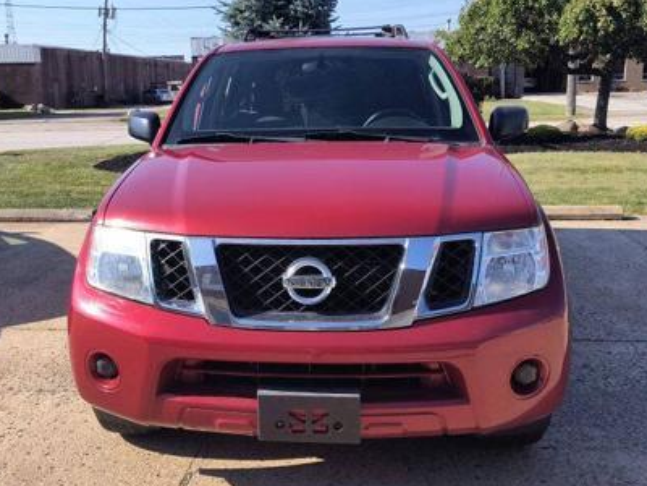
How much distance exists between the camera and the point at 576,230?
24.2 ft

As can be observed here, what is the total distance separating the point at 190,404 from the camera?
2718 millimetres

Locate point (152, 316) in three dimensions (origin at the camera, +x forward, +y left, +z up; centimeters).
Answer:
(273, 60, -26)

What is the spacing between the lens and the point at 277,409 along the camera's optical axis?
8.63ft

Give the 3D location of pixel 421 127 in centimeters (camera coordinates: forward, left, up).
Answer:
(390, -48, 57)

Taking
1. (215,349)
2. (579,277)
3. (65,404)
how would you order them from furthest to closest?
(579,277), (65,404), (215,349)

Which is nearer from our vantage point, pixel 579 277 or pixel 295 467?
pixel 295 467

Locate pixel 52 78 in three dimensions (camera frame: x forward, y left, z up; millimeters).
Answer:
(54445, 19147, 11605)

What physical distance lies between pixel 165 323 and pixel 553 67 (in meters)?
16.9

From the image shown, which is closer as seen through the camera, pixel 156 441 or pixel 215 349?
pixel 215 349

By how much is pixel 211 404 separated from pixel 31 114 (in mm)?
47051

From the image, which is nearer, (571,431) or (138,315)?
(138,315)

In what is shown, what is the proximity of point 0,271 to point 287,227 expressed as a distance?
4282 mm

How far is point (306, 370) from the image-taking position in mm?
2705

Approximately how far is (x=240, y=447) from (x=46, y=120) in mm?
38021

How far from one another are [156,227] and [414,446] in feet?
4.87

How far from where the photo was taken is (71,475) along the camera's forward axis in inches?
124

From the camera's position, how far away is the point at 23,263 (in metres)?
6.40

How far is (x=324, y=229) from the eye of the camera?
2.70 m

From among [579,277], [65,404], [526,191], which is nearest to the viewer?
[526,191]

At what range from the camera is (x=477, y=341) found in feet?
8.73

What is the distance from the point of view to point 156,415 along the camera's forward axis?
2.77m

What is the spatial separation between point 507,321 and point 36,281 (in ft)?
14.0
